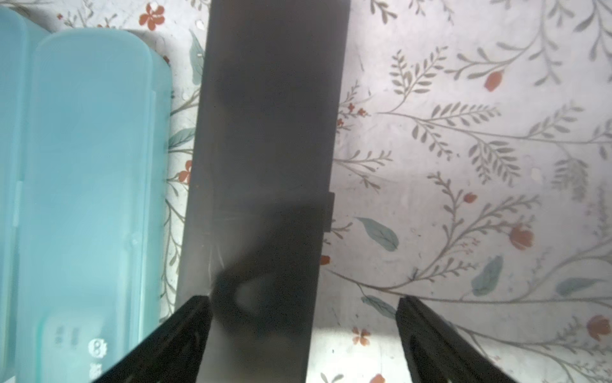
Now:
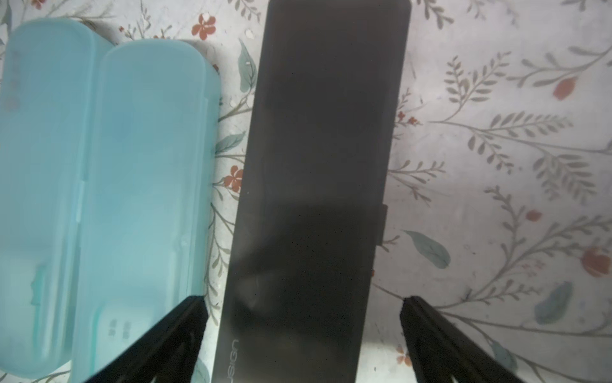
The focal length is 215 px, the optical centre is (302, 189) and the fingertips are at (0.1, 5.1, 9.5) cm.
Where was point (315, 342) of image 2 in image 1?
[272, 331]
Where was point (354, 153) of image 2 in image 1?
[304, 144]
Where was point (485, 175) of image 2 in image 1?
[427, 162]
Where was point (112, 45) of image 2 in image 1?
[48, 33]
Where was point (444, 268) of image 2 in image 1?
[393, 251]
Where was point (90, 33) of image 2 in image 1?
[22, 20]
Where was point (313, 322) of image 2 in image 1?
[269, 310]
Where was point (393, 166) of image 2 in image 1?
[345, 156]
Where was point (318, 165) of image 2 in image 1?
[270, 157]
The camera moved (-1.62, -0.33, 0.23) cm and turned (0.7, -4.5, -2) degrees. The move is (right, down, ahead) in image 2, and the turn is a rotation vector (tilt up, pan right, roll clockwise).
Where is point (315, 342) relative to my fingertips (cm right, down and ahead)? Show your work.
In image 1: (272, 331)
Lens distortion: small
Without the rotation = (272, 331) rotated by (-0.7, 4.5, 2) degrees = (284, 333)
Shift in x = 284 - 315 = -31 px
Pixels from centre = 284 - 302 = -18 px
Depth = (focal length · move right - pixels from centre · move ahead) / shift = (215 · (-1.62) - (-18) · 0.23) / (-31) = (-348.3 - (-4.14)) / (-31) = -344.16 / (-31) = 11.1 cm
Right of the camera ≈ 0.6 cm
Down from the camera ≈ 7.4 cm
From the fingertips = (right, down, depth) - fingertips = (0.6, 7.4, 11.1) - (0.1, 5.1, 9.5) = (0.5, 2.3, 1.6) cm
Between the fingers? no
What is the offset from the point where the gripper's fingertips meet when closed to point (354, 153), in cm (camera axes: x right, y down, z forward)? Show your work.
In image 1: (304, 144)
Lens distortion: small
Without the rotation = (304, 144) rotated by (-0.7, 4.5, 2) degrees = (322, 147)
Shift in x = 322 - 354 = -32 px
Pixels from centre = 322 - 302 = 20 px
Depth = (focal length · move right - pixels from centre · move ahead) / shift = (215 · (-1.62) - 20 · 0.23) / (-32) = (-348.3 - 4.6) / (-32) = -352.9 / (-32) = 11.0 cm
Right of the camera ≈ 2.6 cm
Down from the camera ≈ -1.7 cm
From the fingertips = (right, down, depth) - fingertips = (2.6, -1.7, 11.0) - (0.1, 5.1, 9.5) = (2.5, -6.8, 1.5) cm
Between the fingers? no
